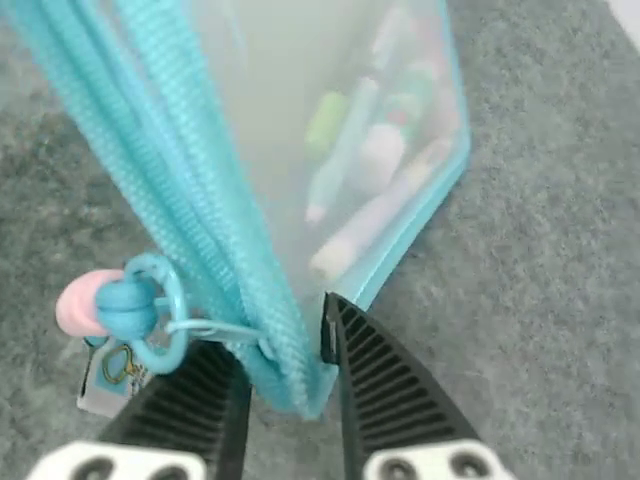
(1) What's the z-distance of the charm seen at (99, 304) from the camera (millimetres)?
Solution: Around 84 millimetres
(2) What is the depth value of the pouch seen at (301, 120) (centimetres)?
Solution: Around 16.9 centimetres
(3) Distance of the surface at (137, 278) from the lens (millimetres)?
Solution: Around 84 millimetres
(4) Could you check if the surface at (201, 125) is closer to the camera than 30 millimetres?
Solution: Nope
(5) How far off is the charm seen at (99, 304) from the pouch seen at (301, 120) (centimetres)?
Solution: Around 10.7 centimetres
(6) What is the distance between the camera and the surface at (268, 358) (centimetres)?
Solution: Around 10.4 centimetres
